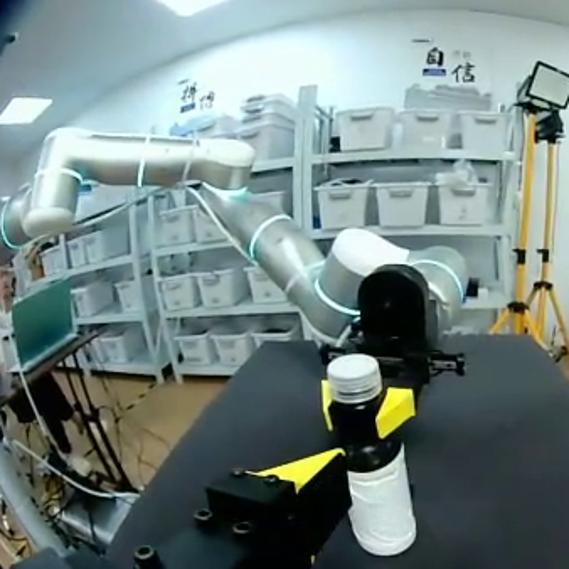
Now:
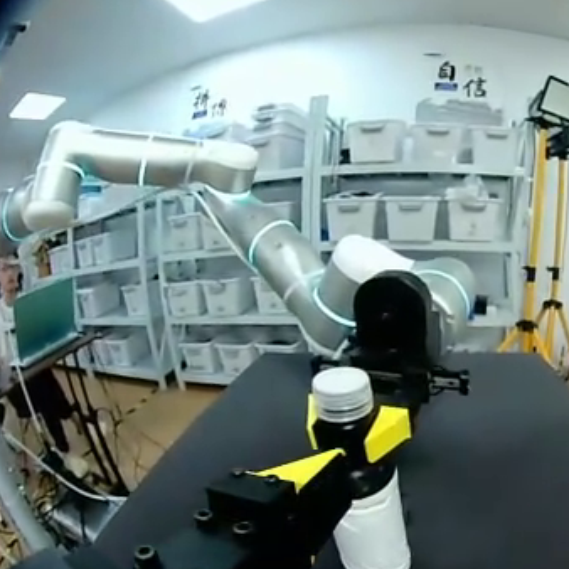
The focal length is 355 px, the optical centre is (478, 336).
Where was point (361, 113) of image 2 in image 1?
[350, 101]
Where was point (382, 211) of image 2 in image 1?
[374, 197]
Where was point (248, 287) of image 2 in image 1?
[242, 277]
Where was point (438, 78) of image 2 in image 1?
[426, 64]
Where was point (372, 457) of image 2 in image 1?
[382, 433]
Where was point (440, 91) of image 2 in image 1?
[428, 77]
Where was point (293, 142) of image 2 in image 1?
[283, 132]
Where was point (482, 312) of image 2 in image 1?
[474, 294]
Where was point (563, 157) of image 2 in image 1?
[552, 141]
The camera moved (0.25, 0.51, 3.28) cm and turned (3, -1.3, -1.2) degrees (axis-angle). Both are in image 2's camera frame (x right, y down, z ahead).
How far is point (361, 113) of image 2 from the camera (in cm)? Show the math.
Same point in image 1: (350, 101)
Lens distortion: too large to triangulate
Estimated depth ≈ 190.4 cm
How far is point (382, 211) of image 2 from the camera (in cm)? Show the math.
Same point in image 1: (374, 197)
Lens distortion: too large to triangulate
Estimated depth ≈ 171.5 cm
